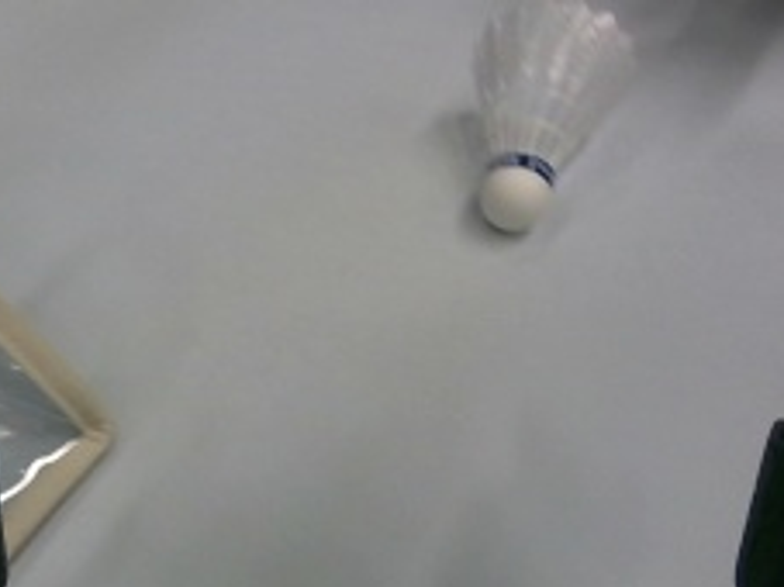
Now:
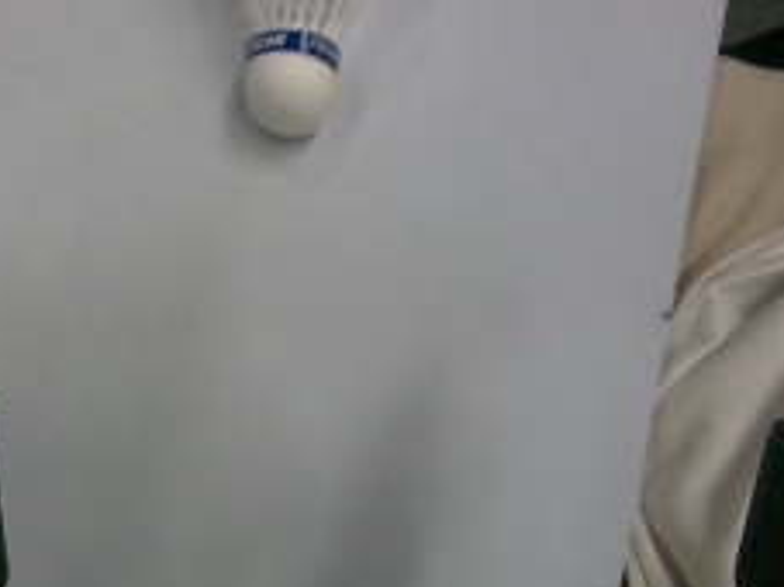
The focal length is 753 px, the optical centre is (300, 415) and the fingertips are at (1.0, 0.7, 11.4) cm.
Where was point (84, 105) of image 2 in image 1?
[361, 192]
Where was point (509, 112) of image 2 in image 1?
[685, 237]
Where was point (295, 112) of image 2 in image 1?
[516, 212]
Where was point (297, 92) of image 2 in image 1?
[520, 197]
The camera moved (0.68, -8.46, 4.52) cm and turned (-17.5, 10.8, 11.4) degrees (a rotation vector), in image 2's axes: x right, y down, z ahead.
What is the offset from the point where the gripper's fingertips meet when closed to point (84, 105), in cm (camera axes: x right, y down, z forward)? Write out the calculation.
Same point in image 1: (361, 192)
Lens distortion: small
With the camera's turn undone = (361, 192) rotated by (17.5, -10.8, -11.4) degrees = (138, -89)
Disparity in y = -89 - 105 = -194 px
Pixels from centre = -89 - 415 = -504 px
Depth = (focal length * move down - pixels from centre * move ahead) / disparity = (753 * (-8.46) - (-504) * 4.52) / (-194) = (-6370.38 - (-2278.08)) / (-194) = -4092.3 / (-194) = 21.1 cm
Right of the camera = (x - centre x) * depth / focal length = (84 - 300) * 21.1 / 753 = -6.1 cm
Down from the camera = (y - centre y) * depth / focal length = (105 - 415) * 21.1 / 753 = -8.7 cm
From the fingertips = (right, down, depth) - fingertips = (-6.1, -8.7, 21.1) - (1.0, 0.7, 11.4) = (-7.1, -9.4, 9.7) cm
Is that point where the fingertips would close? no
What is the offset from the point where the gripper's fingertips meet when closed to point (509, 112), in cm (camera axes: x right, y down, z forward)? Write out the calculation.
Same point in image 1: (685, 237)
Lens distortion: small
With the camera's turn undone = (685, 237) rotated by (17.5, -10.8, -11.4) degrees = (492, -76)
Disparity in y = -76 - 112 = -188 px
Pixels from centre = -76 - 415 = -491 px
Depth = (focal length * move down - pixels from centre * move ahead) / disparity = (753 * (-8.46) - (-491) * 4.52) / (-188) = (-6370.38 - (-2219.32)) / (-188) = -4151.06 / (-188) = 22.1 cm
Right of the camera = (x - centre x) * depth / focal length = (509 - 300) * 22.1 / 753 = 6.1 cm
Down from the camera = (y - centre y) * depth / focal length = (112 - 415) * 22.1 / 753 = -8.9 cm
From the fingertips = (right, down, depth) - fingertips = (6.1, -8.9, 22.1) - (1.0, 0.7, 11.4) = (5.1, -9.6, 10.7) cm
Is that point where the fingertips would close? no
